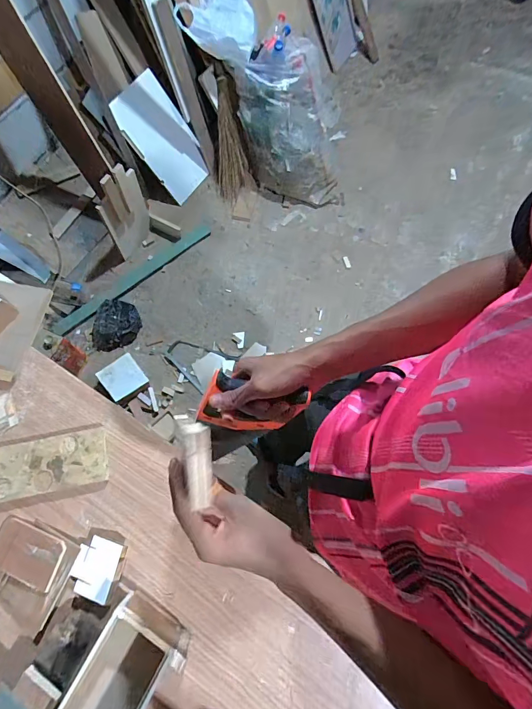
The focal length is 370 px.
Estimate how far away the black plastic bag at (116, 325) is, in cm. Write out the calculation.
Opposite edges: (115, 298), (115, 349)
Real span ≈ 21.8 cm
Apparent span = 349 - 298 = 51 px
Depth = focal length × real span / apparent span = 370 × 21.8 / 51 = 158.2 cm
